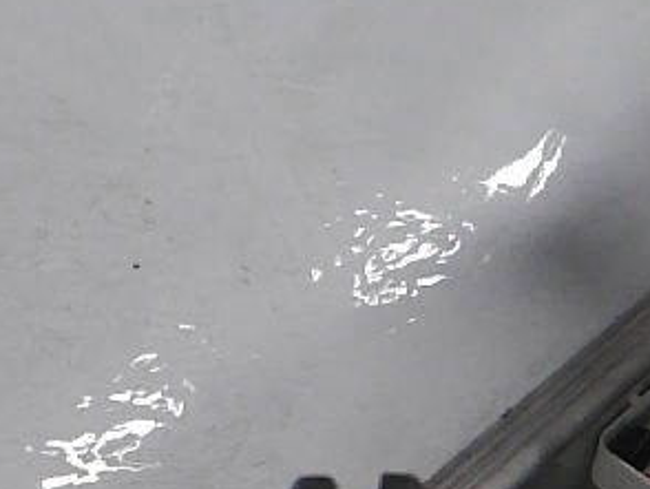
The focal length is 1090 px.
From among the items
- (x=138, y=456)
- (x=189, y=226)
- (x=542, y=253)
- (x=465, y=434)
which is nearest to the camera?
(x=138, y=456)

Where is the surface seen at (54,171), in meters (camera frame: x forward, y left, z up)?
(0.284, 0.070, 0.019)

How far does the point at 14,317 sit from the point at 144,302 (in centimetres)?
3.4

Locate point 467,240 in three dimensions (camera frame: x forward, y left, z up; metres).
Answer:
(0.347, -0.046, 0.001)

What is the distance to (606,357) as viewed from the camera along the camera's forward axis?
363 mm

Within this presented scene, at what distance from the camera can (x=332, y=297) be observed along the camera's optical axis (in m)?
0.317

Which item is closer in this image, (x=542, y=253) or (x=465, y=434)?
(x=465, y=434)

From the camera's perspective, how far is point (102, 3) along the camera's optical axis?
30.1 cm

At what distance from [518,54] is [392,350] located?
121mm

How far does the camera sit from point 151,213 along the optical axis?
0.966 ft

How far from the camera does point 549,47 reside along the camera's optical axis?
1.260 feet

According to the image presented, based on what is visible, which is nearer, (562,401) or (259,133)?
(259,133)

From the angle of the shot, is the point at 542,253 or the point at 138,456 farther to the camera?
the point at 542,253

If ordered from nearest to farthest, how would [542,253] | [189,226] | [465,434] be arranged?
[189,226]
[465,434]
[542,253]

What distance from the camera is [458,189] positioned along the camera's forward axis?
0.350 meters

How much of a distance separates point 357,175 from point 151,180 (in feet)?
0.218

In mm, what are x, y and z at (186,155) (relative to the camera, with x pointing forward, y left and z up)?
(303, 38, 25)

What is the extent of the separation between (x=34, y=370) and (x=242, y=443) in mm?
58

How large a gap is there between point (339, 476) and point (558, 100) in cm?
15.9

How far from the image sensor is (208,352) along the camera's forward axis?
29.4 centimetres

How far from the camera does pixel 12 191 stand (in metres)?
0.277

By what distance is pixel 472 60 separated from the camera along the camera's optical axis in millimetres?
365

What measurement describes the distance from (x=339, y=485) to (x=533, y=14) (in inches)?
7.18
